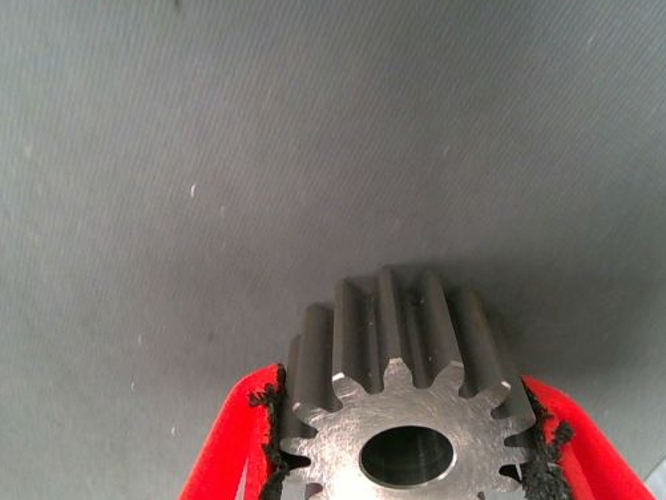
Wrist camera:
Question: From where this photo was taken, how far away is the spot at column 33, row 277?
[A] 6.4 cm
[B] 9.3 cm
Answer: [B] 9.3 cm

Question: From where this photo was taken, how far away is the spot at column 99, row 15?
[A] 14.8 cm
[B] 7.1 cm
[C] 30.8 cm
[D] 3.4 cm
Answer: [B] 7.1 cm

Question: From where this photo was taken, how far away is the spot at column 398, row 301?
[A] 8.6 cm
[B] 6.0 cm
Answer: [A] 8.6 cm

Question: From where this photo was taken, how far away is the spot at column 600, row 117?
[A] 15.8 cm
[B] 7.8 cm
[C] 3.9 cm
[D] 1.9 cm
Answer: [B] 7.8 cm

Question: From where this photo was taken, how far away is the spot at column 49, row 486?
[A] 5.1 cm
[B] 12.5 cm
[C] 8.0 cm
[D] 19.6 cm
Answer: [B] 12.5 cm

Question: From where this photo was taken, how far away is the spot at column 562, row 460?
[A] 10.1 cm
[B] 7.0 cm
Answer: [B] 7.0 cm

